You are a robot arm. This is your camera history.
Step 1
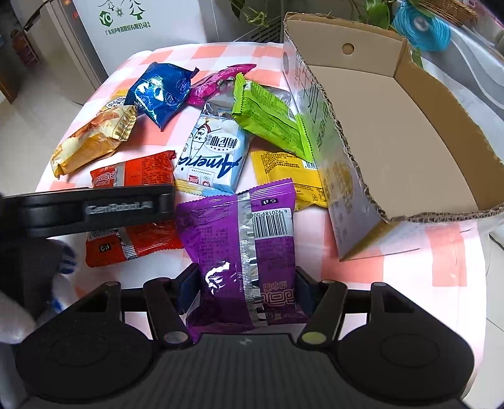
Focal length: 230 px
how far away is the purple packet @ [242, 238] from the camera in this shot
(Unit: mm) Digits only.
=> 123
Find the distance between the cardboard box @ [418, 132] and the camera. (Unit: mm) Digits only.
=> 212
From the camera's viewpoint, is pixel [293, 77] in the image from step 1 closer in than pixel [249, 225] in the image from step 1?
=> No
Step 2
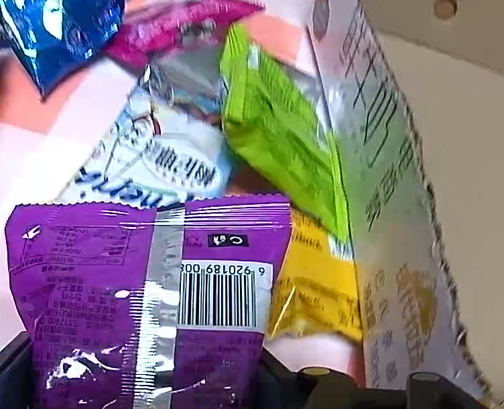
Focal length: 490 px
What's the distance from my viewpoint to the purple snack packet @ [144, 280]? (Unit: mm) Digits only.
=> 121
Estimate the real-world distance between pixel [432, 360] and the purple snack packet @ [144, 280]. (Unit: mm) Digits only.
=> 88
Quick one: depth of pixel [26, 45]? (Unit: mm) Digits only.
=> 227
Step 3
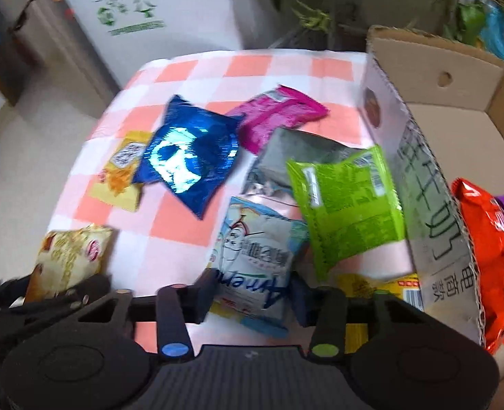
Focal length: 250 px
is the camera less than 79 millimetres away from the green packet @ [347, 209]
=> No
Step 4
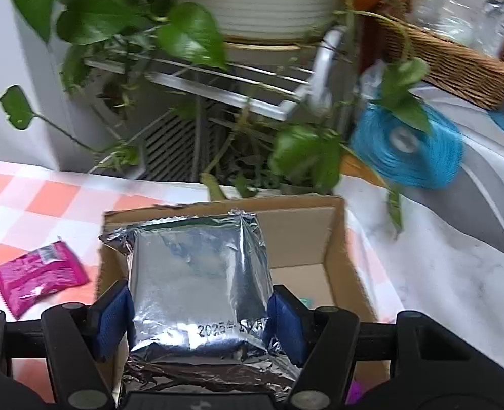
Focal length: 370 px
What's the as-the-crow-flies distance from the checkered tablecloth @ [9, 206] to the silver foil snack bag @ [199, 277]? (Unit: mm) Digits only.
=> 388
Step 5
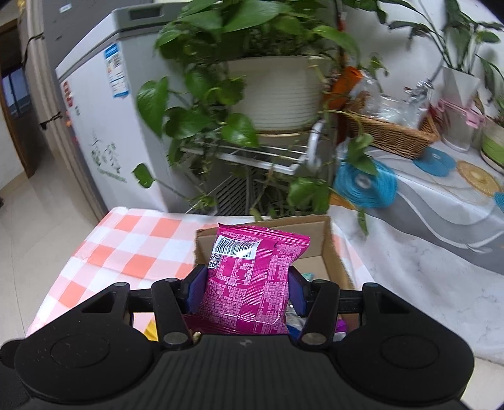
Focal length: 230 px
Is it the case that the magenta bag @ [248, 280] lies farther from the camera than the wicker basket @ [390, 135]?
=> No
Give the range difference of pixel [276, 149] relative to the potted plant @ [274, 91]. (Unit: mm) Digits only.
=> 58
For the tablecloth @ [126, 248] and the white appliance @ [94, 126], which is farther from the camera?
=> white appliance
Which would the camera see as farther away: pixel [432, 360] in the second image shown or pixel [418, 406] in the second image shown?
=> pixel [432, 360] in the second image shown
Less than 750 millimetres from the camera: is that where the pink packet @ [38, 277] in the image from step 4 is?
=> Yes
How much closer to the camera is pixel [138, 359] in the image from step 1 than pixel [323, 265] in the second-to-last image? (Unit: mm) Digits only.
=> 302
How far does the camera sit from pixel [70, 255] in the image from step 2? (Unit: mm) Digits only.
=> 124
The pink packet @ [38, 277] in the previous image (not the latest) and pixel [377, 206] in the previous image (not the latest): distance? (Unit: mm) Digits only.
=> 355
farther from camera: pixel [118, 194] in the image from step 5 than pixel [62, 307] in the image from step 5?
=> Yes
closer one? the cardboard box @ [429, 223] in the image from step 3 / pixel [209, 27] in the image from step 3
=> cardboard box @ [429, 223] in the image from step 3
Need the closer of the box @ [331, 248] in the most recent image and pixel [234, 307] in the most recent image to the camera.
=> pixel [234, 307] in the most recent image
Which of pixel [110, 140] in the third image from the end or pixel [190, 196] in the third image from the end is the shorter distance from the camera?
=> pixel [190, 196] in the third image from the end
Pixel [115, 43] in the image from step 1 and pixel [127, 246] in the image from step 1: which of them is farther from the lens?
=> pixel [115, 43] in the image from step 1
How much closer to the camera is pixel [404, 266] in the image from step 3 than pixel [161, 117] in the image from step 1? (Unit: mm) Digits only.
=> 81
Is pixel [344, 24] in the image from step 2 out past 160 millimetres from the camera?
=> Yes
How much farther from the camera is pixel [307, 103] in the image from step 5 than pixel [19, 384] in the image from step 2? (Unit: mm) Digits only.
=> 225
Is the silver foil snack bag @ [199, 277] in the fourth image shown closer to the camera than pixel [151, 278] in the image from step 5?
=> Yes
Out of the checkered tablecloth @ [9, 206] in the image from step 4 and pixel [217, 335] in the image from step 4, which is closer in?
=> pixel [217, 335] in the image from step 4
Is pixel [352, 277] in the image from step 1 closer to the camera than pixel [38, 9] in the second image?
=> Yes
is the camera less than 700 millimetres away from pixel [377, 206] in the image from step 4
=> Yes
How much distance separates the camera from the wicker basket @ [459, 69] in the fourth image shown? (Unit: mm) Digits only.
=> 321
